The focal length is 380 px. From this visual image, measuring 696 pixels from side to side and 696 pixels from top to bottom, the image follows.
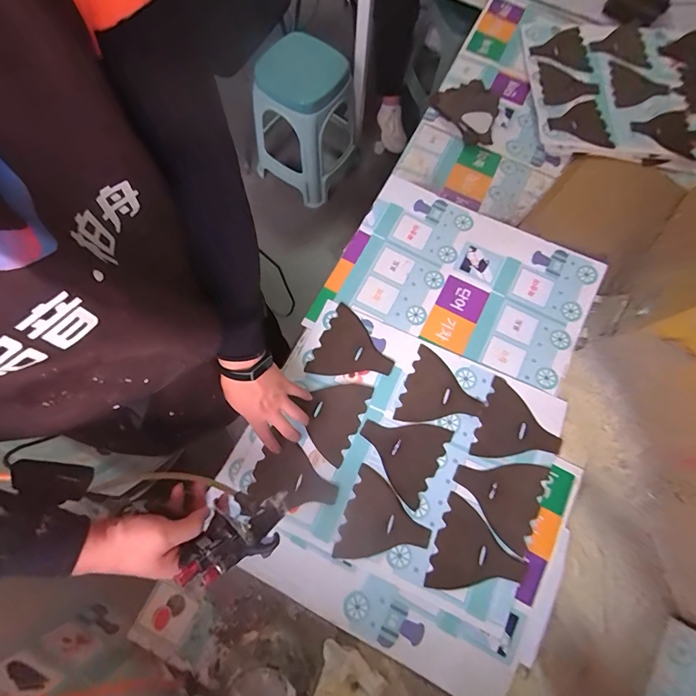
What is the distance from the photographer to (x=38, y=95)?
0.212 meters

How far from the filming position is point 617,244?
824mm

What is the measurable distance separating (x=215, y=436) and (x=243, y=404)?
83.1 centimetres

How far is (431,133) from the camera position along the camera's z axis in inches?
32.80

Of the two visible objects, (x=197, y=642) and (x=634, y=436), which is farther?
(x=634, y=436)

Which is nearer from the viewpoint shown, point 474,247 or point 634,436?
point 634,436

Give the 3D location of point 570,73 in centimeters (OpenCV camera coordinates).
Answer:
(55.6, -68.4, 94.3)

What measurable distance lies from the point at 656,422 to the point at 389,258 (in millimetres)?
513

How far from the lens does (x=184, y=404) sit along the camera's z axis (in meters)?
0.527

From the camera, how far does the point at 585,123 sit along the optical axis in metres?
0.881

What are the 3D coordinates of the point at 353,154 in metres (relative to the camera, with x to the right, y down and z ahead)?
(0.026, -0.834, 1.632)

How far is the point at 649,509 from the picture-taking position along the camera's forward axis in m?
0.596

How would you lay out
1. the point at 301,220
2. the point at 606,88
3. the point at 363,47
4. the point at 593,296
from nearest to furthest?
the point at 593,296 → the point at 606,88 → the point at 363,47 → the point at 301,220

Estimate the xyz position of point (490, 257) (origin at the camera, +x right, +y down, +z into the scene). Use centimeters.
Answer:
(28.0, -17.8, 74.1)

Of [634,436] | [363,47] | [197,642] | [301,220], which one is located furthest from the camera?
[301,220]

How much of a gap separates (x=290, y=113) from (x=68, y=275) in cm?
130.9

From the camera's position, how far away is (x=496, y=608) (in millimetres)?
556

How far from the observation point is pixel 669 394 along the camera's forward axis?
0.563m

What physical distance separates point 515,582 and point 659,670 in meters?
0.235

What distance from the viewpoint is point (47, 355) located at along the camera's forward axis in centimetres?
25.2

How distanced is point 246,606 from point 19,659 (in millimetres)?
256

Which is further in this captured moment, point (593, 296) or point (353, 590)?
point (593, 296)

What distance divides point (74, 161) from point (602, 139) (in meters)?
1.005
